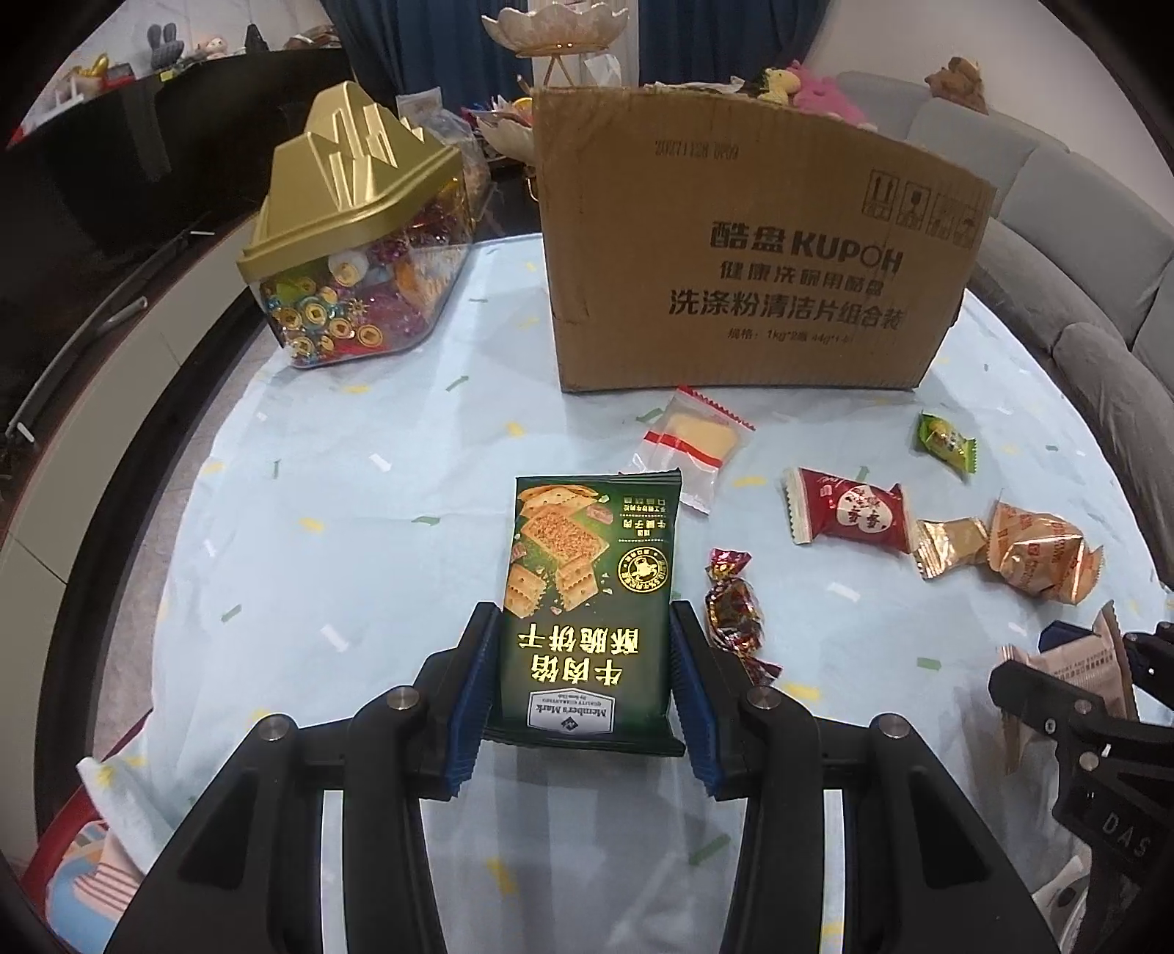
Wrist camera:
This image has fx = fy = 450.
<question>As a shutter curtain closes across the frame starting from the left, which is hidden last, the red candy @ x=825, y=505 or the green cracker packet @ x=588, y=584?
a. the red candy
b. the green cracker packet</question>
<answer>a. the red candy</answer>
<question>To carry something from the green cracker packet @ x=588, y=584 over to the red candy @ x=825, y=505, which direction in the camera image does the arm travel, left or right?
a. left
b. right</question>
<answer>b. right</answer>
